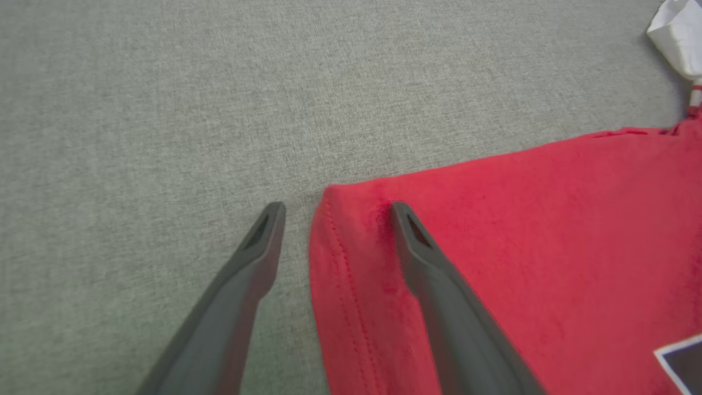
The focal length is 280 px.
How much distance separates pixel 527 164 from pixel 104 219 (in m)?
0.192

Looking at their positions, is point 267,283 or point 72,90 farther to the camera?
point 72,90

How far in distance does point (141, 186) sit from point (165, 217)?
0.058 feet

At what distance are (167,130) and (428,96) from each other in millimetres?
127

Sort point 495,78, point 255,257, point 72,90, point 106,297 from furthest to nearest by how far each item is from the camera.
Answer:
1. point 495,78
2. point 72,90
3. point 106,297
4. point 255,257

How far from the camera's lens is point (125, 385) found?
0.093 meters

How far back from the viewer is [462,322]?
0.064 metres

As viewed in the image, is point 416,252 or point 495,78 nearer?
point 416,252

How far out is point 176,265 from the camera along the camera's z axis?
10.6 cm

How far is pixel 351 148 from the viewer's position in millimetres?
131

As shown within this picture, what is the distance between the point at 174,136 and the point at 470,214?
5.41 inches

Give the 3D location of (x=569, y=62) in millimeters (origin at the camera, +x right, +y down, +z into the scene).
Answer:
(137, -85, 170)

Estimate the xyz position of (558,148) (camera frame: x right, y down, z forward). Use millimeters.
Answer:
(110, -26, 147)

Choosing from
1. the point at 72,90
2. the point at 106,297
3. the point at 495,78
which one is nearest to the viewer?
the point at 106,297

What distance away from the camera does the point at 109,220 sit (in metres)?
0.107

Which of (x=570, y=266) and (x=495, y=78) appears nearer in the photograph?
(x=570, y=266)

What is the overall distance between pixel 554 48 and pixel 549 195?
106 millimetres

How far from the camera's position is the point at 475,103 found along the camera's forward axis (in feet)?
0.489

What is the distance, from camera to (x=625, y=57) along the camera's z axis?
0.181m

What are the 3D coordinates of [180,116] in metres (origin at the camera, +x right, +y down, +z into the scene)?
(-0.078, -0.037, 0.125)

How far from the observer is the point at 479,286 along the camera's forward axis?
0.119 meters

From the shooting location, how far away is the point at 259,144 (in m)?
0.126

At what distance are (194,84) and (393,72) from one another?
0.331 feet
